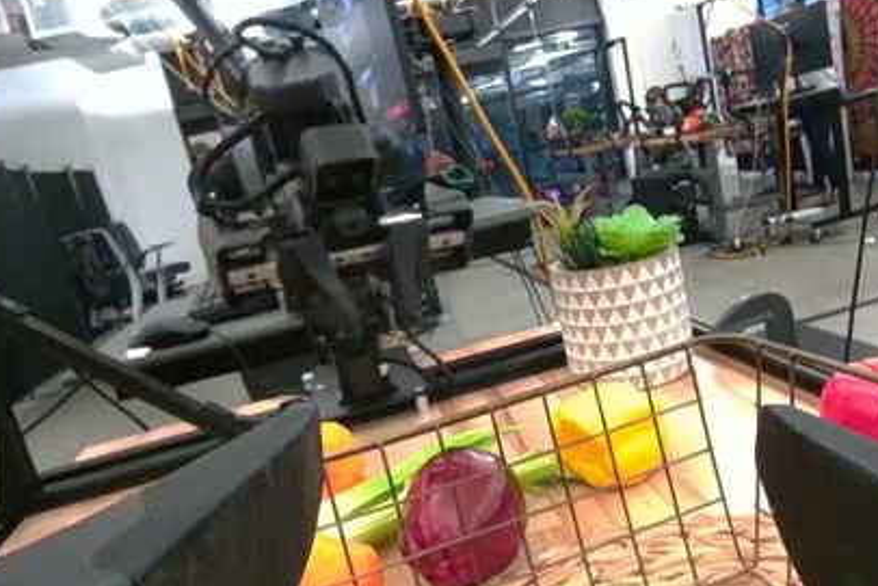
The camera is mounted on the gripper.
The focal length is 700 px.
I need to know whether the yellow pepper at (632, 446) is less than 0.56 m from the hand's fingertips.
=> yes
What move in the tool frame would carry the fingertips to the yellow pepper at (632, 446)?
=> 0.094 m right, 0.210 m down, 0.336 m forward
